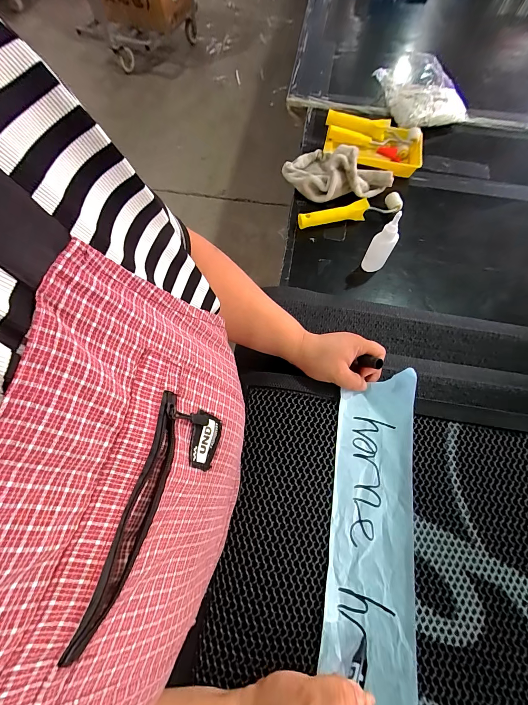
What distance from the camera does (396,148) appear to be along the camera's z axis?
64.6 cm

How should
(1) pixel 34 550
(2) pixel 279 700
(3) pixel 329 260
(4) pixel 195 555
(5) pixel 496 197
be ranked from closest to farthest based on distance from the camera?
(1) pixel 34 550 < (4) pixel 195 555 < (2) pixel 279 700 < (3) pixel 329 260 < (5) pixel 496 197

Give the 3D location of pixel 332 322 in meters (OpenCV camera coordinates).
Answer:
(0.114, -0.050, 0.509)

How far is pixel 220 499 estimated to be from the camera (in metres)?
0.251

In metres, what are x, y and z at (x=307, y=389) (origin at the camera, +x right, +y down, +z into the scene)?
(0.060, 0.050, 0.421)

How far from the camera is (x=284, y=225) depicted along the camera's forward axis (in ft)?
5.625

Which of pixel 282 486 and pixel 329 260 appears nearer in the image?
pixel 282 486

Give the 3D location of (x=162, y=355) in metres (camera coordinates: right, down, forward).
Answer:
(-0.064, 0.002, 0.192)

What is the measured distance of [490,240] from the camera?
582 millimetres

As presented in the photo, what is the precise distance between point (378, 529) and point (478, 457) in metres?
0.167

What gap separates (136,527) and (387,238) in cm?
49.7

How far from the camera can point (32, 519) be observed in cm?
13.6

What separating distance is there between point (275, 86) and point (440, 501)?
271.9 centimetres

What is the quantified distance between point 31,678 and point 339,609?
30.6cm

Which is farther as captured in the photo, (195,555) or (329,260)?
(329,260)

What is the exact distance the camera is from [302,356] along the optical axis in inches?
16.00

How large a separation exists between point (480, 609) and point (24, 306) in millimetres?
508

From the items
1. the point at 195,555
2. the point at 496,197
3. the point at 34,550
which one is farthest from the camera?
the point at 496,197

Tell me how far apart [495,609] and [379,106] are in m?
0.946

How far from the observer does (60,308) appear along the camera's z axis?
148 millimetres

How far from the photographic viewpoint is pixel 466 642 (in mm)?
330

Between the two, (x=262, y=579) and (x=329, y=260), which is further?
(x=329, y=260)

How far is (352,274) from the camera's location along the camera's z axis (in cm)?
55.6
